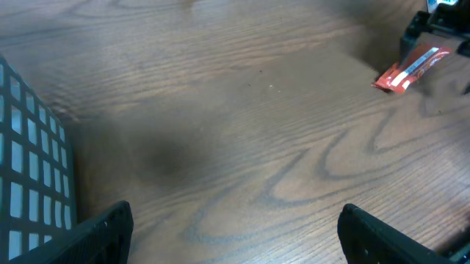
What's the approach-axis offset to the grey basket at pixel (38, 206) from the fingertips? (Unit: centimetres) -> 8.3 cm
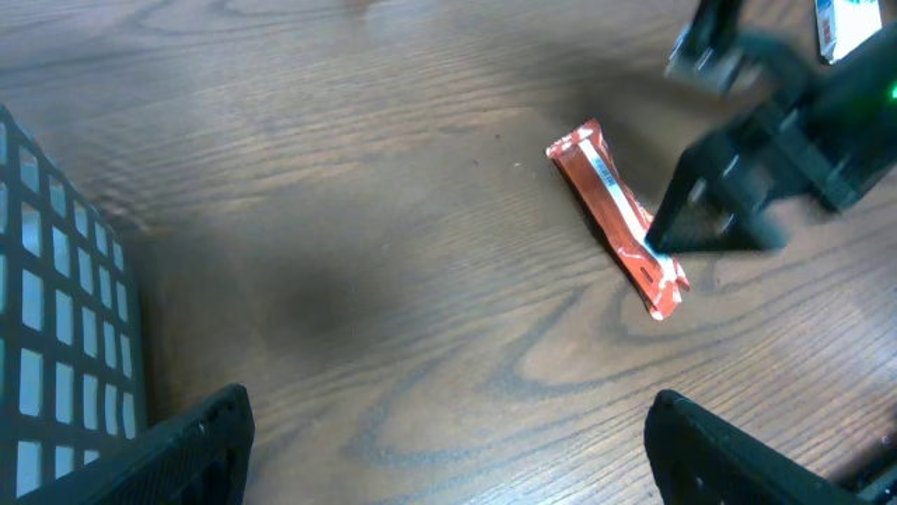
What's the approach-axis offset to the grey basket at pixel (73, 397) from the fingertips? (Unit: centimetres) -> 8.2 cm
